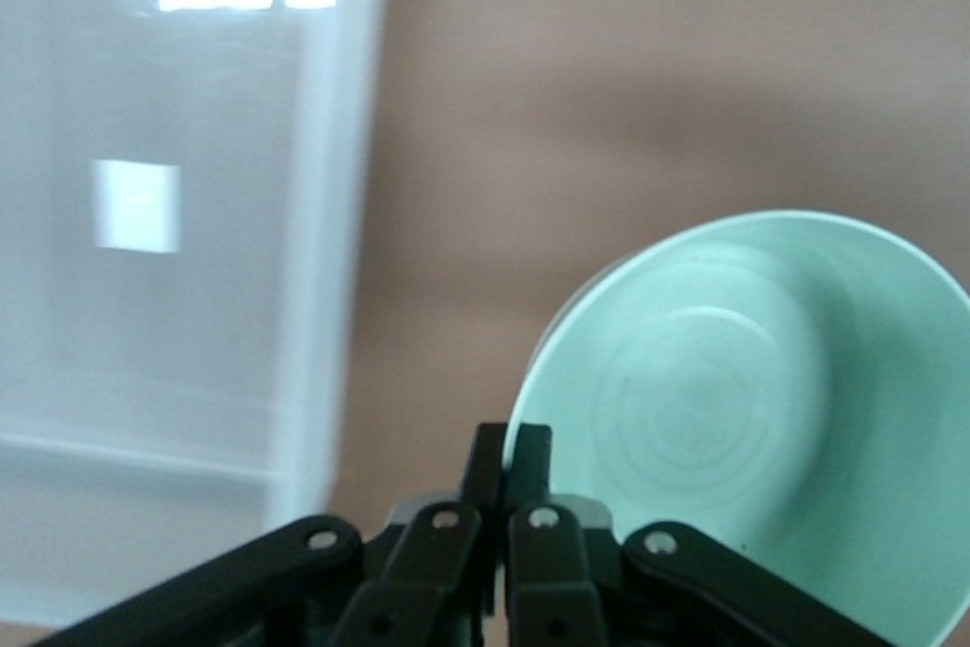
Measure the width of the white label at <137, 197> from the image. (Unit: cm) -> 4.3 cm
